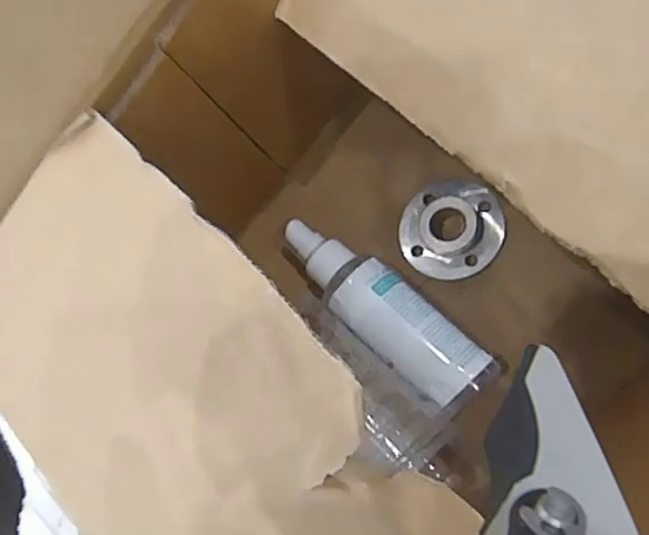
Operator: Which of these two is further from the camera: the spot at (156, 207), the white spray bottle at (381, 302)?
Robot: the white spray bottle at (381, 302)
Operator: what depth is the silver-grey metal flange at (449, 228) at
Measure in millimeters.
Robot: 339 millimeters
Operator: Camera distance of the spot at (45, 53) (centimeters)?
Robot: 21.3 centimeters
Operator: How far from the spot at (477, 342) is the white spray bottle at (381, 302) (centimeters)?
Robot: 6.0 centimeters
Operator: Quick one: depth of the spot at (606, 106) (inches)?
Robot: 7.9 inches
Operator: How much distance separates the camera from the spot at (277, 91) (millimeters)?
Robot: 303 millimeters
